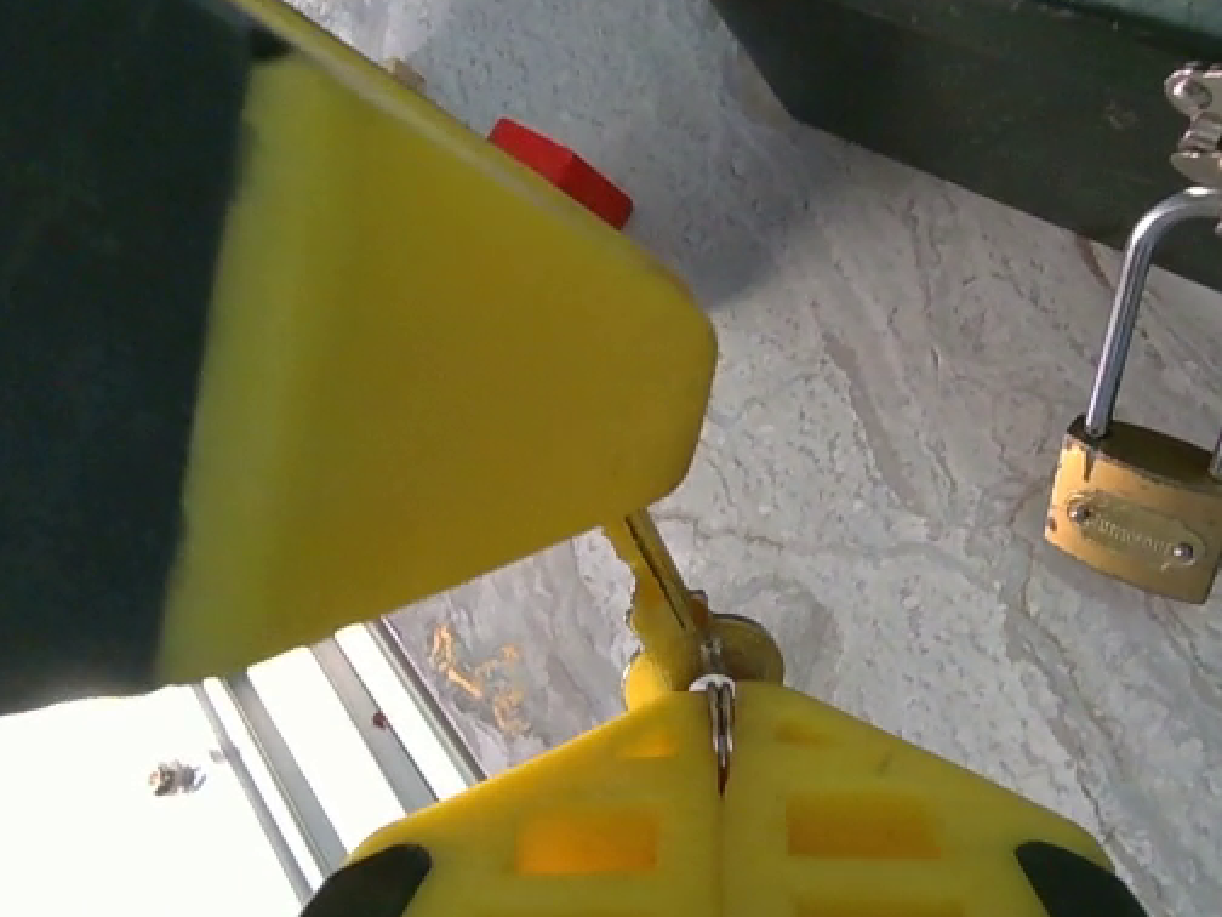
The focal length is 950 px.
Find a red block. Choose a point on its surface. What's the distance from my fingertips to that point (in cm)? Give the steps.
Where the fingertips would meet: pixel (722, 739), depth: about 9.4 cm
Red block: pixel (587, 175), depth: about 23.1 cm
Forward = object depth - fingertip depth = 23.1 - 9.4 = 13.7 cm
Right of the fingertips: about -3.1 cm
Down from the fingertips: about -8.5 cm
Distance = sqrt(forward^2 + right^2 + down^2) = sqrt(13.7^2 + (-3.1)^2 + (-8.5)^2) = 16.4 cm
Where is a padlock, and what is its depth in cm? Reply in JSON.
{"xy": [1148, 503], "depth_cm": 15.8}
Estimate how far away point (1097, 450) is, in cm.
16.1
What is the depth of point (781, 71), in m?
0.207
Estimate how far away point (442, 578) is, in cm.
6.6
